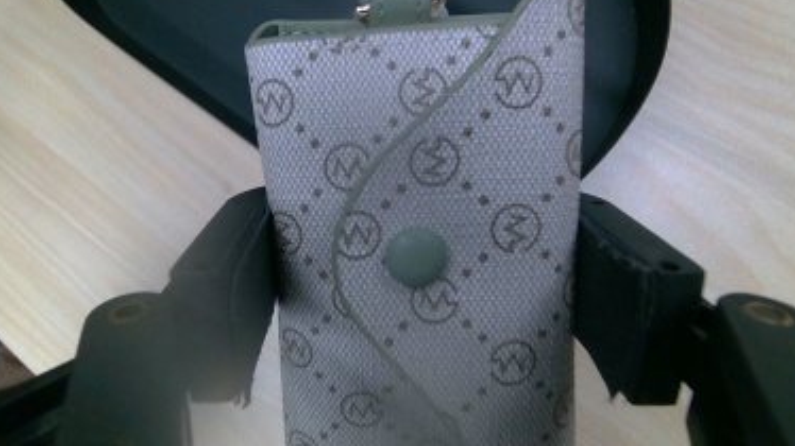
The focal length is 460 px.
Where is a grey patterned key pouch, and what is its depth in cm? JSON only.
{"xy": [417, 105], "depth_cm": 7.6}
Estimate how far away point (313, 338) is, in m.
0.085
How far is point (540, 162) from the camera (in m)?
0.076
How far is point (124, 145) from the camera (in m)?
0.237
